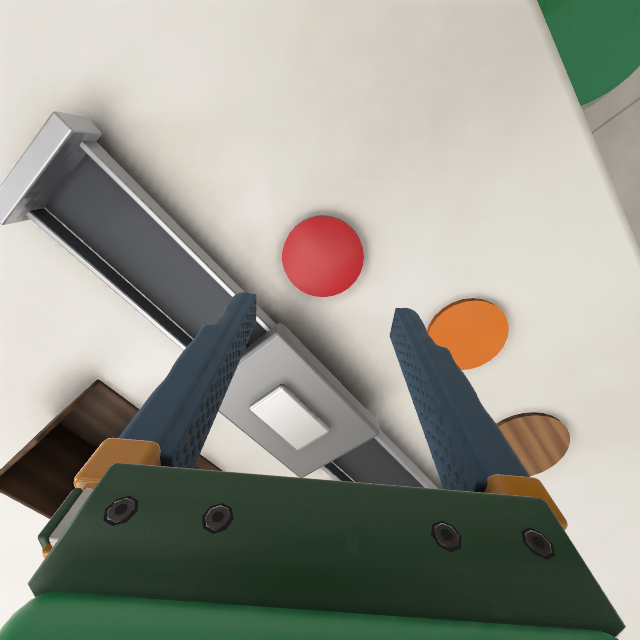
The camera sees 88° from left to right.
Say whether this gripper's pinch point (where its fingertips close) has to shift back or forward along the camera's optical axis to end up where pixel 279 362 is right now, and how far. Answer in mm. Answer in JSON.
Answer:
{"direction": "forward", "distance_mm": 115}

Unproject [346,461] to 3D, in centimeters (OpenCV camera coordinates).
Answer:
(3.1, 16.7, 38.6)

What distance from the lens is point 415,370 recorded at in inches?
4.91

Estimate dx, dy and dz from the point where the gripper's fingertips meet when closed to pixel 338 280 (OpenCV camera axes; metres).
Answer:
(0.014, -0.032, 0.117)

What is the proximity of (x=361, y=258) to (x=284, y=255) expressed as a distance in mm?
66

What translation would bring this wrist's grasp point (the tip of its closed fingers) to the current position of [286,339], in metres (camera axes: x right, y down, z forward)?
(-0.031, 0.019, 0.107)

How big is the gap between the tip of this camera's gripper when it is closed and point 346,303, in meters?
0.140

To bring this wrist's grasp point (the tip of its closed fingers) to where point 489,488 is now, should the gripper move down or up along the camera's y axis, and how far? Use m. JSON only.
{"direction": "down", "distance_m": 0.041}

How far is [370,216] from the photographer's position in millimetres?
271

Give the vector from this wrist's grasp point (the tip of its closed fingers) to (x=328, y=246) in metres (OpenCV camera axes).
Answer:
(0.005, -0.059, 0.103)

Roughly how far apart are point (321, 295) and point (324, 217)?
0.222ft

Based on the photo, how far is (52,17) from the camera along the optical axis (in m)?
0.218

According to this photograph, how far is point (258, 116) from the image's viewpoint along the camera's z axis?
9.49 inches

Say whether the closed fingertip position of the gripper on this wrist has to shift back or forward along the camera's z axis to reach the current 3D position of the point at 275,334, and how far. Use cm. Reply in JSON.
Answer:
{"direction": "forward", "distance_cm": 10.4}

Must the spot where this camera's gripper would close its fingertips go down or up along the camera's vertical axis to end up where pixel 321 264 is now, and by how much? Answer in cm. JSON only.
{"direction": "up", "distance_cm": 4.5}

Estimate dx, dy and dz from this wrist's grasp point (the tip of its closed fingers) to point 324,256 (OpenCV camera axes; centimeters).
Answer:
(0.1, -5.1, 10.7)

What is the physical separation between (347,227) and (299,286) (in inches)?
2.57

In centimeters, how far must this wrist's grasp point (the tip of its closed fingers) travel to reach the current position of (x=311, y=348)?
16.3

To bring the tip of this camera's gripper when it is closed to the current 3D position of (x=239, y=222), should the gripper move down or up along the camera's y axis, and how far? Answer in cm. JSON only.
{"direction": "up", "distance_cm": 7.9}

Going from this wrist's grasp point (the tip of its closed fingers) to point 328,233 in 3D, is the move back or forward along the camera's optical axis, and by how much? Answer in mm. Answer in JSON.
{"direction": "forward", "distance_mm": 99}
